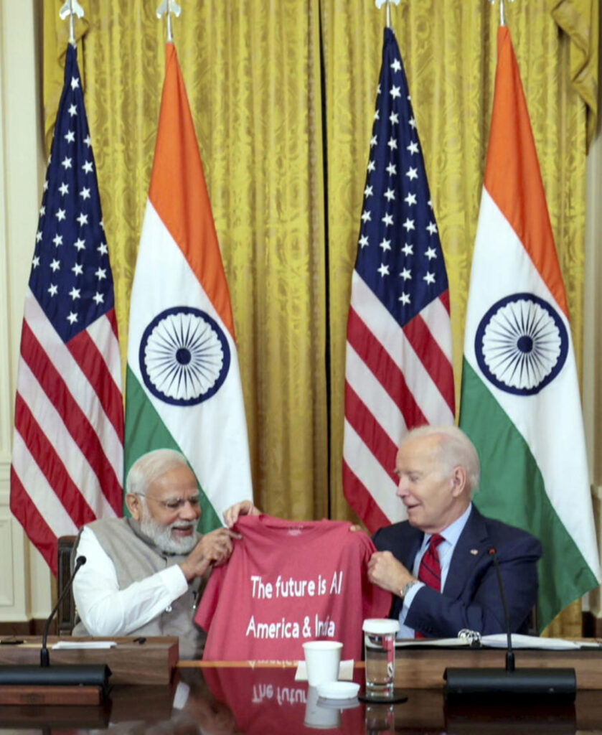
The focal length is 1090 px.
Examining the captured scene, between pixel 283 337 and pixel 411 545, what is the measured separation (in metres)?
2.23

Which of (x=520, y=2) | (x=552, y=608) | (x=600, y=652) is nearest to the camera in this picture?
(x=600, y=652)

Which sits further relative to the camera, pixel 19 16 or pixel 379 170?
pixel 19 16

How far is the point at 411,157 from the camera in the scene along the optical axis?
449cm

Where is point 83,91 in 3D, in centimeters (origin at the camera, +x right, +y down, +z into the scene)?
(-102, -130, 511)

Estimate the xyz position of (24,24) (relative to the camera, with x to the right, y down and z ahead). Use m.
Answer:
(-1.35, -1.67, 5.32)

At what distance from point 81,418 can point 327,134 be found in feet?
6.14

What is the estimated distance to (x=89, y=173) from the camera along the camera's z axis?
4.56 metres

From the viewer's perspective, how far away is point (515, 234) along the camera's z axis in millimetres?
4293

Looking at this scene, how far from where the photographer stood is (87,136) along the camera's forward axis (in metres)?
4.60

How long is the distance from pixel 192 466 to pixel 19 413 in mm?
779

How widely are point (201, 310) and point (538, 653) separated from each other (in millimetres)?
2338

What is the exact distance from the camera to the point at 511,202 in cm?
430

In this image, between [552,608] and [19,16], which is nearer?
[552,608]

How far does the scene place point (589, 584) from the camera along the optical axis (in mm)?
4074

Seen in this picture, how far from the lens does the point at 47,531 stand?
4.50 metres

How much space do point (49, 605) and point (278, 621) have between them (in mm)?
2685

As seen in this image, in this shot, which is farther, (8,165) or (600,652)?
(8,165)

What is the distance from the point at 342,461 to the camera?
4.74 meters

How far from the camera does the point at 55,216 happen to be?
15.0 feet

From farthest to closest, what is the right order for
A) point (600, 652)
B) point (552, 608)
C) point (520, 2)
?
point (520, 2) → point (552, 608) → point (600, 652)

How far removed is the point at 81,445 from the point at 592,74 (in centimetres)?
291

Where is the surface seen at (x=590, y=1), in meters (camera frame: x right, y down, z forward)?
(1.36, -1.72, 5.12)
